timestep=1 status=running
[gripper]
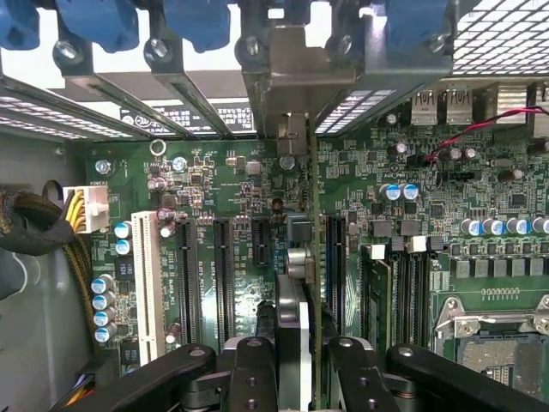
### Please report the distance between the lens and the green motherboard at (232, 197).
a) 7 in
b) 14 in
a

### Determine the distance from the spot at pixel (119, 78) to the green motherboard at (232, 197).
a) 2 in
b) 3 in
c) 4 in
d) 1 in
c

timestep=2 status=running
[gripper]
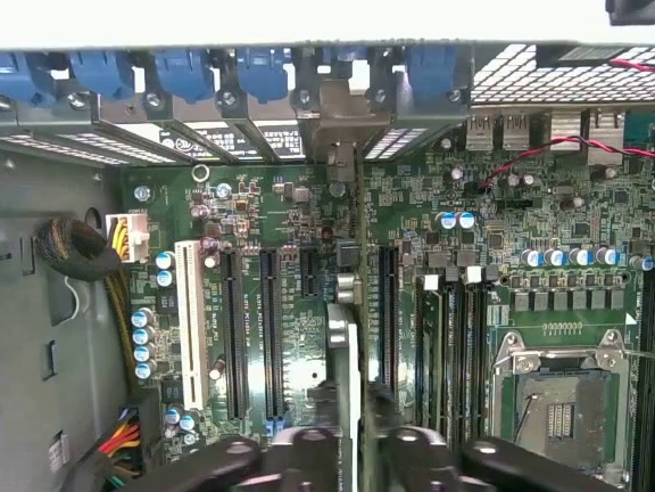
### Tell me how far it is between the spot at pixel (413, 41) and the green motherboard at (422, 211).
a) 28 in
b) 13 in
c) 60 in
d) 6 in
d

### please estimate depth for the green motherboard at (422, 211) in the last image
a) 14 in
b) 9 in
b

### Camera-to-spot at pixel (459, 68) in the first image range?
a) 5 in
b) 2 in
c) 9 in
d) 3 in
a

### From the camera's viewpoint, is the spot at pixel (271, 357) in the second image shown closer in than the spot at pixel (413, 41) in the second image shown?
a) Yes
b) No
b

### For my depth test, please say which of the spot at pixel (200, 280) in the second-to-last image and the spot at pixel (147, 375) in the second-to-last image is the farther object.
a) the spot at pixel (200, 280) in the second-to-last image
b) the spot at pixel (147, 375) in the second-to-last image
a

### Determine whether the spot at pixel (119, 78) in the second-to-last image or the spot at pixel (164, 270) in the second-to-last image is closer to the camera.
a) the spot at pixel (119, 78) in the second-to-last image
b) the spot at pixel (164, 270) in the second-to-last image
a

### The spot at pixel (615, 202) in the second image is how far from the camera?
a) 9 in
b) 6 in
a

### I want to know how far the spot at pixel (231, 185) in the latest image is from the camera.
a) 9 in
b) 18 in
a

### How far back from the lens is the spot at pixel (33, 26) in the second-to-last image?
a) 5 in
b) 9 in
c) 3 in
c

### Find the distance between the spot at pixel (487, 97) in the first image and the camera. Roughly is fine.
6 in.

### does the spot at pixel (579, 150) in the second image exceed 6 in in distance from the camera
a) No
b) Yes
b

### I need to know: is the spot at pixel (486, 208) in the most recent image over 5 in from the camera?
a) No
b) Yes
b

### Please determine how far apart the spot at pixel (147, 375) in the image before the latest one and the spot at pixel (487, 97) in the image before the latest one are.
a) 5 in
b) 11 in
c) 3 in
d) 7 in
d

